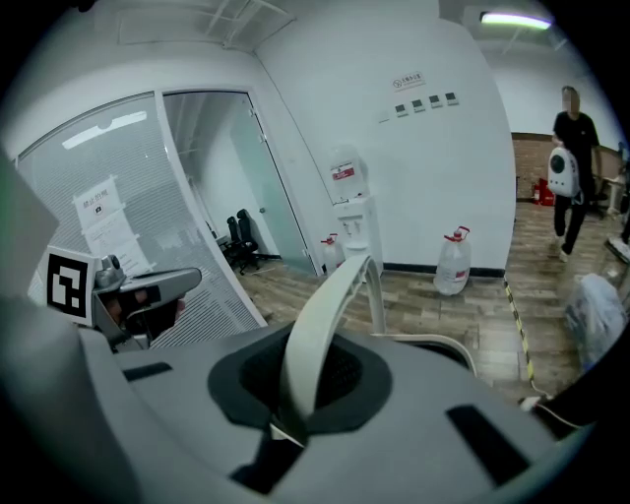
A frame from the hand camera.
The distance from the camera to the point at <434, 308> is 3.0 ft.
Comparing the point at <236, 268> and the point at <310, 174>, the smaller distance from the camera belongs to the point at <310, 174>.
Looking at the point at <392, 204> and the point at <336, 265>, the camera sits closer to the point at <392, 204>.
Along the camera's viewing axis, the point at <369, 224> is 3.9 ft out.
The point at <279, 233> is at a depth of 6.6 ft.
